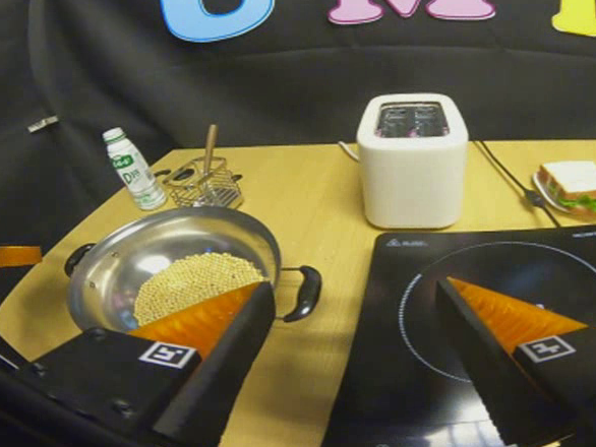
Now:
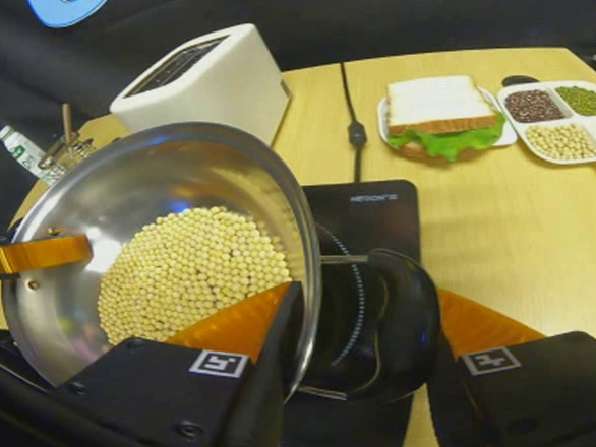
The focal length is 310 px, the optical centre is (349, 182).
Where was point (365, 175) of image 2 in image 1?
[548, 229]
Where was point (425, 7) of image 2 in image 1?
[525, 108]
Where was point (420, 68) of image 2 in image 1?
[540, 160]
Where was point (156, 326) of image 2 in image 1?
hidden
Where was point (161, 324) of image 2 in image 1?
hidden
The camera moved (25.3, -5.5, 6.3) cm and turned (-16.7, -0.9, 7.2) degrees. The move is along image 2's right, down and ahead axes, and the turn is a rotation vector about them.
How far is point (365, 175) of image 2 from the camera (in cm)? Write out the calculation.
In image 1: (548, 229)
Lens distortion: too large to triangulate
Estimated depth ~ 26.9 cm
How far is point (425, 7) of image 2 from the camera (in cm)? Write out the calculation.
In image 1: (525, 108)
Lens distortion: too large to triangulate
Estimated depth ~ 47.0 cm
